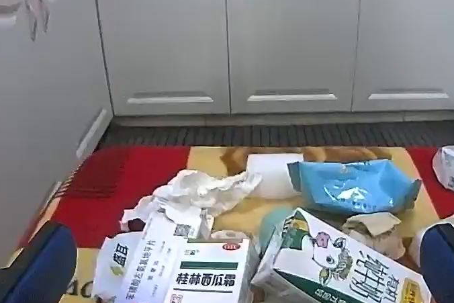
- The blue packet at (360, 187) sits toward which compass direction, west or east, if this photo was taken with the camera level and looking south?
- West.
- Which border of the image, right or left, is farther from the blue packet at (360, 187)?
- Left.
